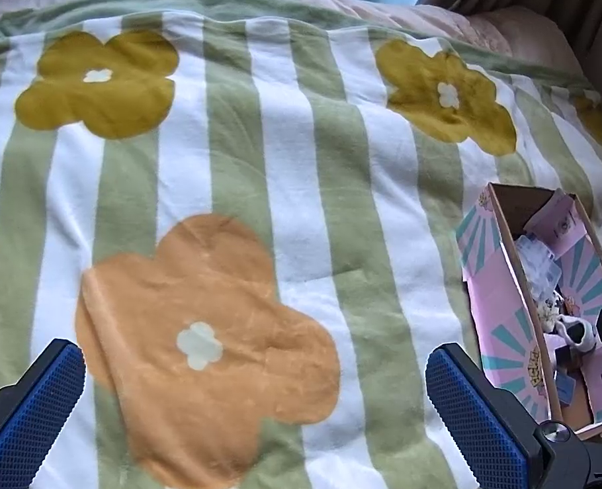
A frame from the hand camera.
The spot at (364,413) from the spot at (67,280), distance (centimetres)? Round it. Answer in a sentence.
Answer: My estimate is 33 cm.
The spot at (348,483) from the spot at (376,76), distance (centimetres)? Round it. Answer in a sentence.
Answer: My estimate is 51 cm.
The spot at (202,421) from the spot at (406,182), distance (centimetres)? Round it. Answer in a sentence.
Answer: My estimate is 35 cm.
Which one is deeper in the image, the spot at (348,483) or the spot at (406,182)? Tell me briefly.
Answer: the spot at (406,182)
